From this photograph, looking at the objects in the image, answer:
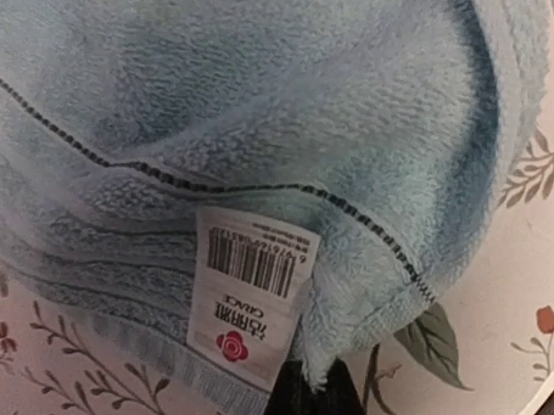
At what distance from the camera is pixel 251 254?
0.350 feet

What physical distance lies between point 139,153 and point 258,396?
0.253 feet

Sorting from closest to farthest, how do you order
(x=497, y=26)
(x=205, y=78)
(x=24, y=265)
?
(x=497, y=26), (x=205, y=78), (x=24, y=265)

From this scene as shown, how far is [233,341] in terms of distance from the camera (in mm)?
112

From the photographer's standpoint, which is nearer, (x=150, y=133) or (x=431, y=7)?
(x=431, y=7)

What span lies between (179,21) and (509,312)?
11.7cm

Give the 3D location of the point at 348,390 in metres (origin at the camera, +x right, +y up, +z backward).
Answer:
(0.014, -0.038, -0.080)

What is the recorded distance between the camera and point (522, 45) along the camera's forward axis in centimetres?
8.2

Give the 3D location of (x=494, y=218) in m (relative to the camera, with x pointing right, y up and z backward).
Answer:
(0.053, -0.004, -0.091)

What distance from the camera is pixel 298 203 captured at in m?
0.103

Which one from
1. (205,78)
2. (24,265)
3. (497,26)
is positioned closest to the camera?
(497,26)

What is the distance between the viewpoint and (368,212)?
0.320 feet

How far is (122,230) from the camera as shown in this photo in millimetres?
118

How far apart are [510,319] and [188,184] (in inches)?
3.64

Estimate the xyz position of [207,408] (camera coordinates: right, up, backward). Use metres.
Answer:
(-0.023, -0.065, -0.122)

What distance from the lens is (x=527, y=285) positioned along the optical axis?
0.300 ft

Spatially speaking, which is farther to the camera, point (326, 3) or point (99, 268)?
point (99, 268)

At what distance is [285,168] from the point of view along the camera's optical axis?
4.01 inches

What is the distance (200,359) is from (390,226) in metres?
0.068

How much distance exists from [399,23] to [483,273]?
6.5 centimetres

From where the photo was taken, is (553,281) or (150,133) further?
(150,133)

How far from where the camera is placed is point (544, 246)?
0.292 feet

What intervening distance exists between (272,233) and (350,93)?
0.039 meters
